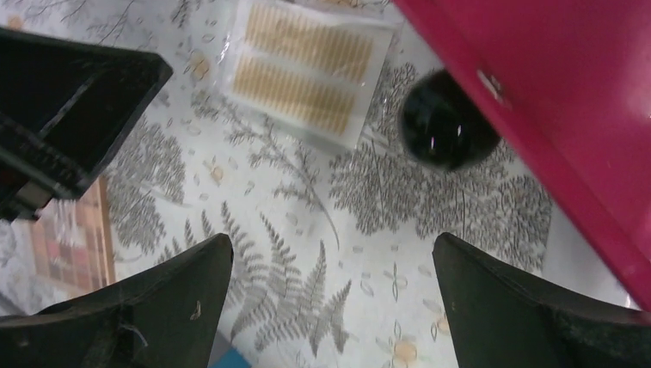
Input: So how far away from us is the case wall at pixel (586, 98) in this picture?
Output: 149 mm
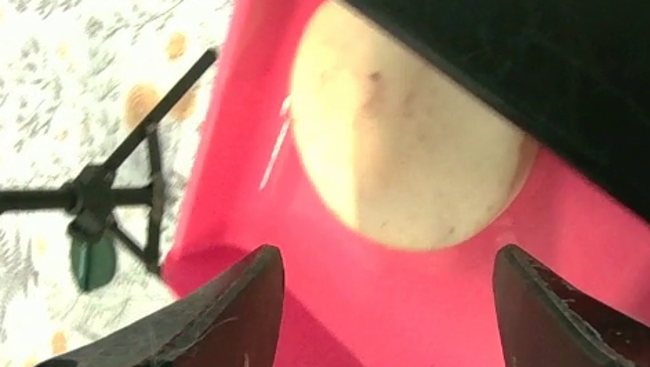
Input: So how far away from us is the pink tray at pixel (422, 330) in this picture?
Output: 210 mm
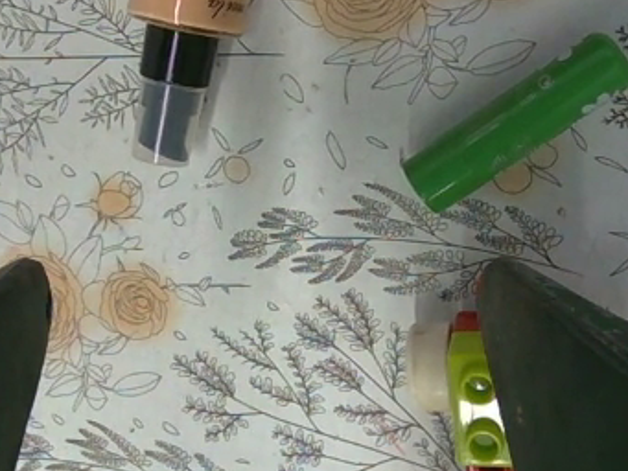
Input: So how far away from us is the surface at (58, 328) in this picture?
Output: 300 mm
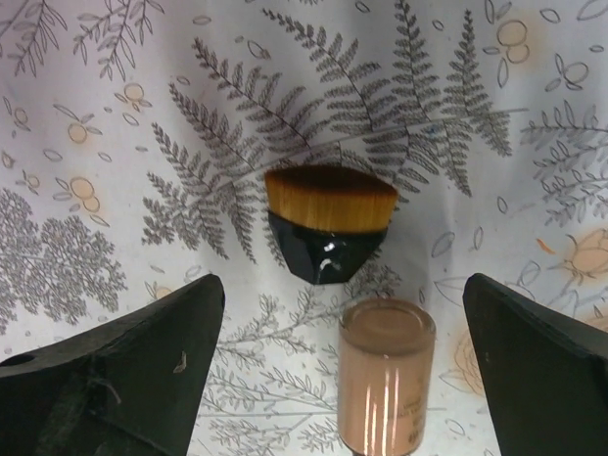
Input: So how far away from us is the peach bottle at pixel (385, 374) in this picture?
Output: 145 mm
